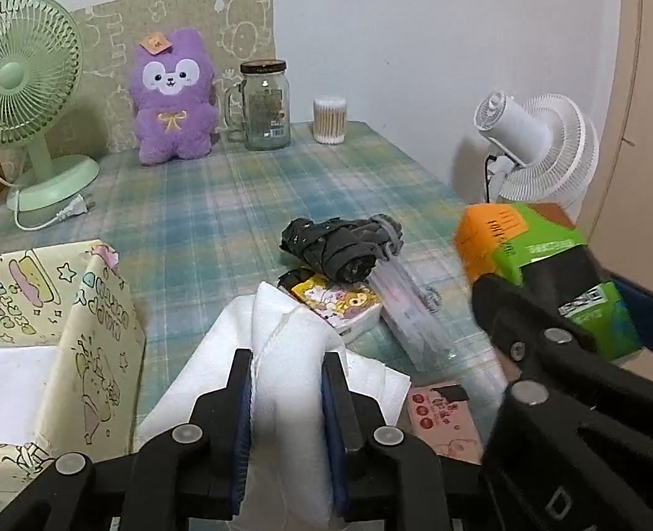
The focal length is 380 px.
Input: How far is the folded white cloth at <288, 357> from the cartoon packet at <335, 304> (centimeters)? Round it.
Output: about 18 cm
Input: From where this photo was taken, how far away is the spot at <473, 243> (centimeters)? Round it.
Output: about 13 cm
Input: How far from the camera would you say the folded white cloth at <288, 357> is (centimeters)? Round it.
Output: about 11 cm
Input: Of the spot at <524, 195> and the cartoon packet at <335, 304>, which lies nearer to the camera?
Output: the cartoon packet at <335, 304>
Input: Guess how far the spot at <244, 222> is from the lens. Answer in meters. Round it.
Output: about 0.41 m
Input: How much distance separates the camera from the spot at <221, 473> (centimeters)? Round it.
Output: about 7 cm
